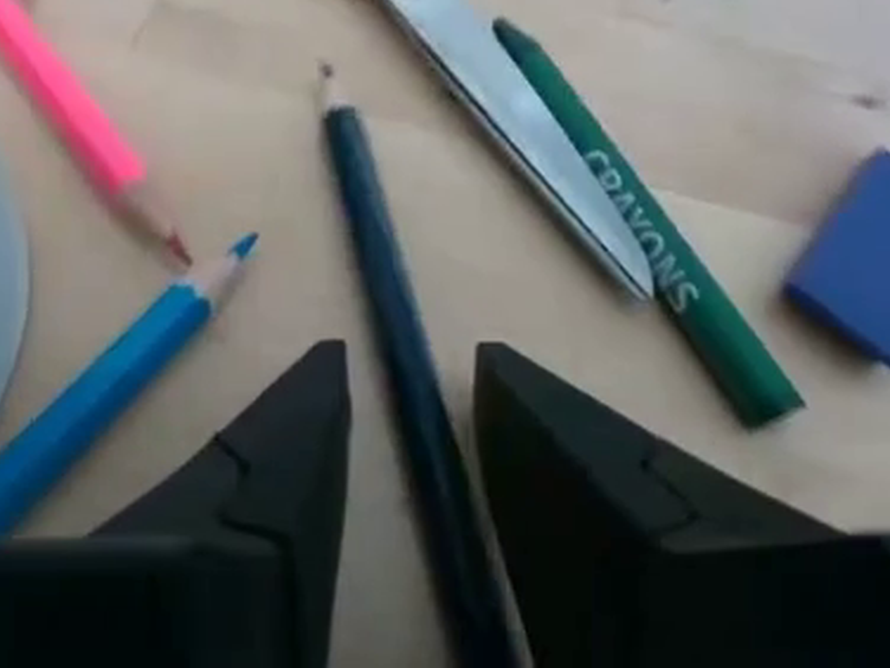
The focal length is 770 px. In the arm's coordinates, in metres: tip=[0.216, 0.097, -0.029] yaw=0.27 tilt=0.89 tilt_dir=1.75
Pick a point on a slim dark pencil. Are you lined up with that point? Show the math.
Slim dark pencil: at (384, 278)
Going straight down, the gripper lands at: (412, 386)
Error right in the picture ≈ -0.004 m
Error up in the picture ≈ 0.017 m
Picture right, in the arm's axes = (cos(yaw), sin(yaw)) = (cos(0.27), sin(0.27)) = (0.964, 0.267)
Picture up, in the arm's axes = (-sin(yaw), cos(yaw)) = (-0.267, 0.964)
Move = error right × picture right + error up × picture up = -0.004 × (0.964, 0.267) + 0.017 × (-0.267, 0.964) = (-0.008, 0.015) m
New position = tip + move = (0.216, 0.097) + (-0.008, 0.015) = (0.208, 0.112) m
Distance to move = √((-0.008)² + 0.015²) = 0.017 m
Lined up (within 0.02 m)? 0.017 < 0.02, so yes
